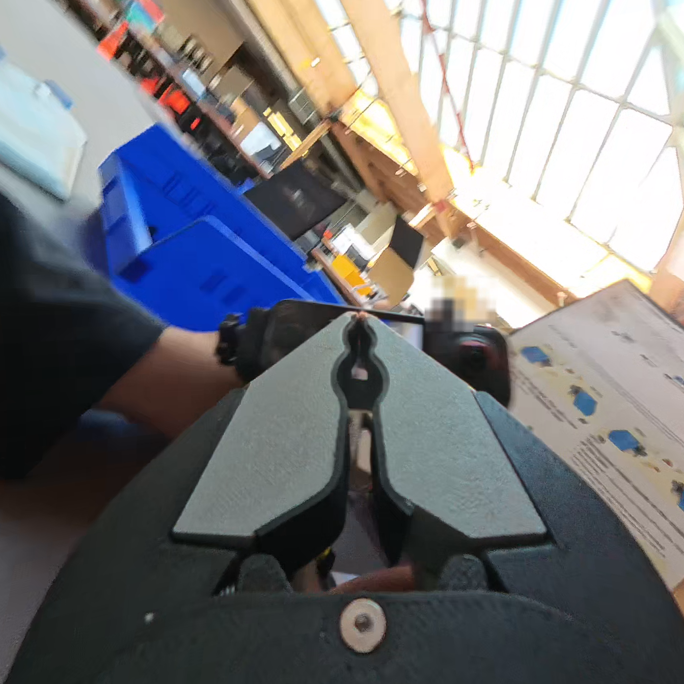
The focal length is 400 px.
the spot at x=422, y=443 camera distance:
3.2 inches
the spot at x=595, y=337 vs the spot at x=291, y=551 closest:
the spot at x=291, y=551
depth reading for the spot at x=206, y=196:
18.7 inches
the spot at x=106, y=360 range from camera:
6.8 inches
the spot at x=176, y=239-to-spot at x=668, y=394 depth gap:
6.9 inches
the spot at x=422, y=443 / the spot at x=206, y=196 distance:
18.5 inches
